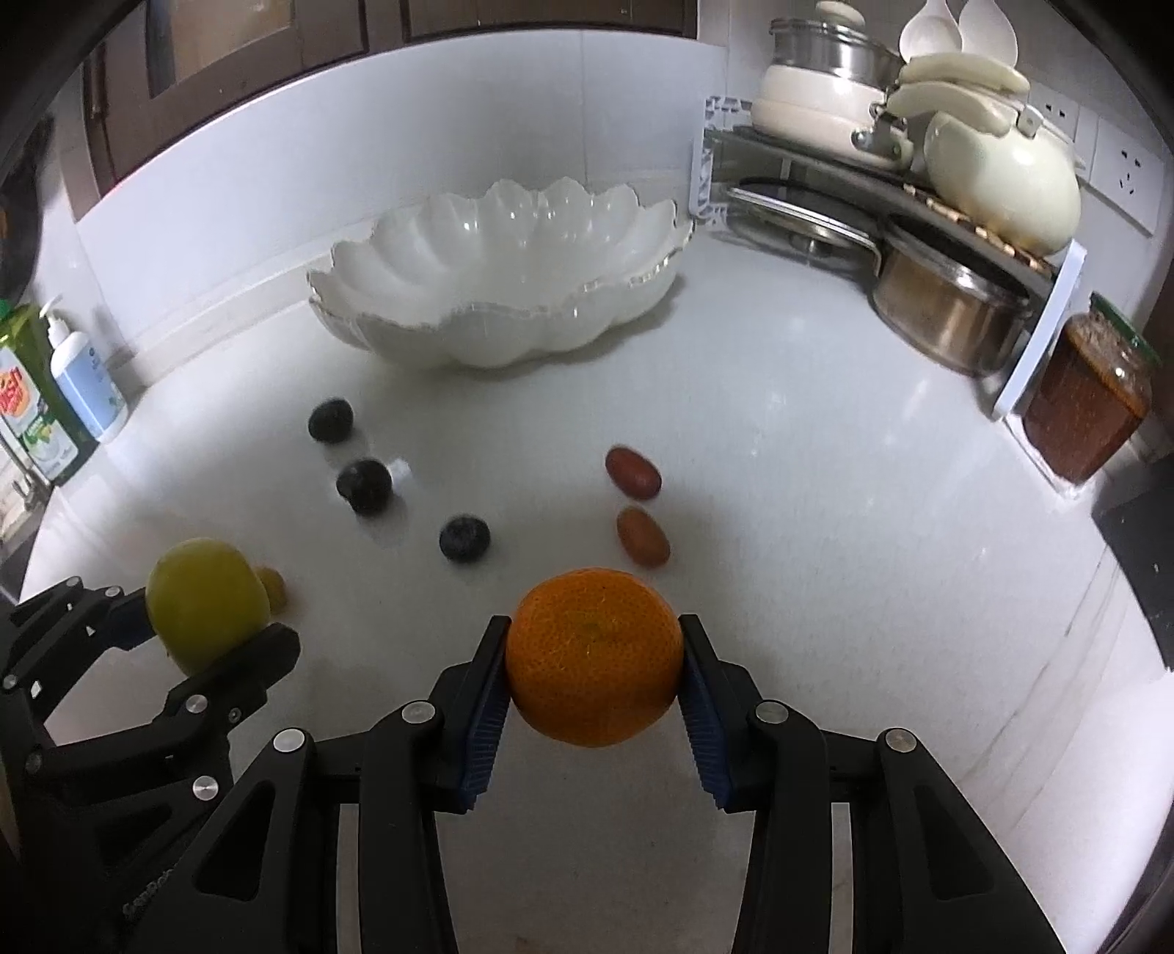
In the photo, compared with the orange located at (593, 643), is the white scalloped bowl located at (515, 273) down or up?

up

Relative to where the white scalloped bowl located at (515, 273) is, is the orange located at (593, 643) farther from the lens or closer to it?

closer

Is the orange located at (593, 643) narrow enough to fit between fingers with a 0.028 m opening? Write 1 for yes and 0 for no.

0

